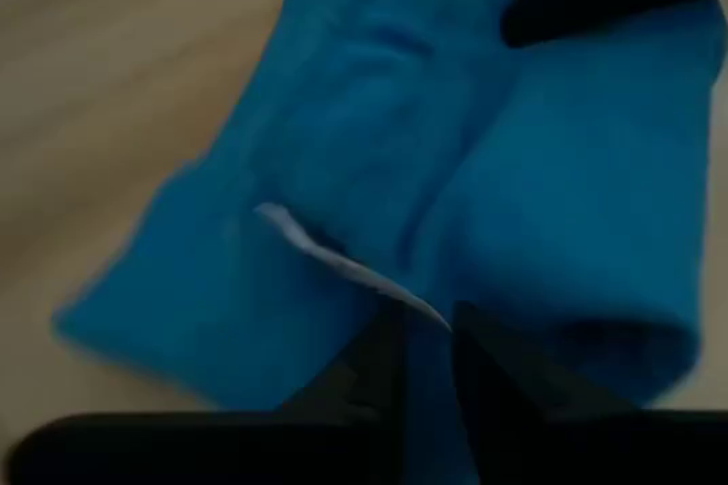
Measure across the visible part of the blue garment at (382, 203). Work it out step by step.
Actual size: about 18.5 cm
Edges: (152, 203), (704, 203)
Size in the image = 704 - 152 = 552 px
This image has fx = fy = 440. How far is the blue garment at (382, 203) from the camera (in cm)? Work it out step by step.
Depth = focal length * actual size / size in the image = 440 * 18.5 / 552 = 14.7 cm
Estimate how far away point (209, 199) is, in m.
0.137
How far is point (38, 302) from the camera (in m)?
0.121
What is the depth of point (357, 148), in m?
0.152
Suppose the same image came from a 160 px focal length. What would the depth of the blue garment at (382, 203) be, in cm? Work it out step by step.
Depth = focal length * actual size / size in the image = 160 * 18.5 / 552 = 5.4 cm
